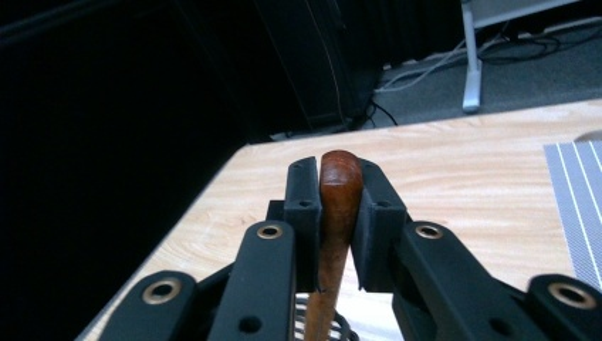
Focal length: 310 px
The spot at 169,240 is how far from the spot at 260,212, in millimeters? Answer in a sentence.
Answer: The real-world distance between the spot at 260,212 and the spot at 169,240 is approximately 167 millimeters.
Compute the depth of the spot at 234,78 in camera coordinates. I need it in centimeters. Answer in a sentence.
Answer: From the lens, the spot at 234,78 is about 142.8 centimeters away.
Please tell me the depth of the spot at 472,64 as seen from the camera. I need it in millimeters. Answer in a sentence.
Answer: Looking through the camera, the spot at 472,64 is about 1609 millimeters away.
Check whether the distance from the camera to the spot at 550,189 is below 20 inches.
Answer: yes
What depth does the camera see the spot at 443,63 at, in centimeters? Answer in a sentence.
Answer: Measured from the camera, the spot at 443,63 is 187.6 centimeters away.
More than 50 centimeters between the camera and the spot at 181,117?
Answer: yes
